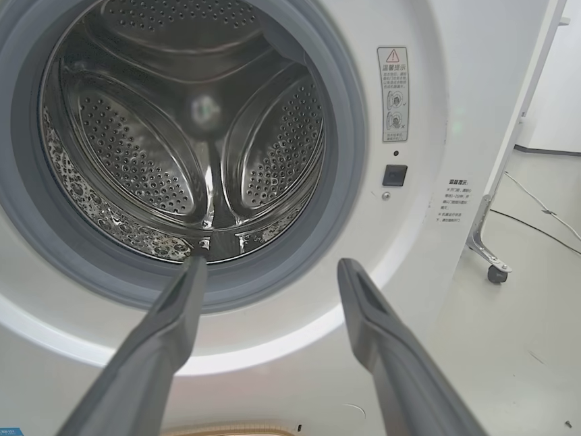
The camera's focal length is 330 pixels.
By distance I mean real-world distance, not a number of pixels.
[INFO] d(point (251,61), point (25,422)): 0.588 m
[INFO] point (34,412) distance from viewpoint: 0.354 m
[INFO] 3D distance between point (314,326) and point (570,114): 3.719 m
